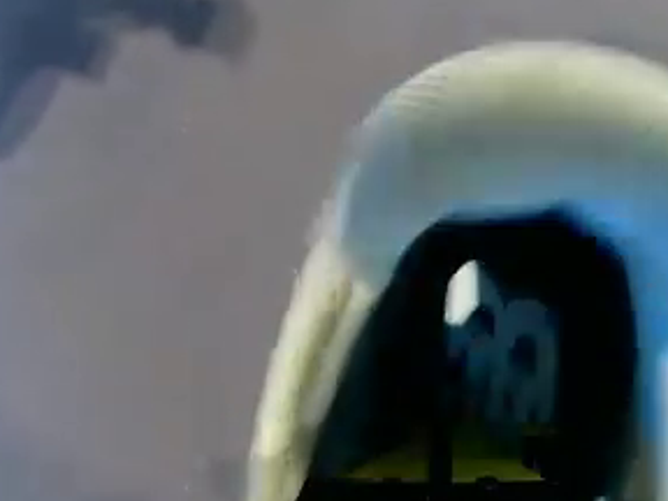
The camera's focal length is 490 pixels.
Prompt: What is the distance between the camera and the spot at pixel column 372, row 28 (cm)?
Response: Maybe 16.9 cm.

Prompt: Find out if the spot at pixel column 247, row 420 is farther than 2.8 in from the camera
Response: yes

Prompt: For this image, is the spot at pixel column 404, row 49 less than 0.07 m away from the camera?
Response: no

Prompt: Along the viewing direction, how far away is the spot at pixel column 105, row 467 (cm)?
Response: The camera is 15.7 cm from the spot at pixel column 105, row 467.

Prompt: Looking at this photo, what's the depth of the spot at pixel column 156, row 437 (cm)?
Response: Somewhere near 15.5 cm.

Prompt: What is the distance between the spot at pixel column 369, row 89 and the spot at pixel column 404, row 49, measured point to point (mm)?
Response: Looks like 20 mm.

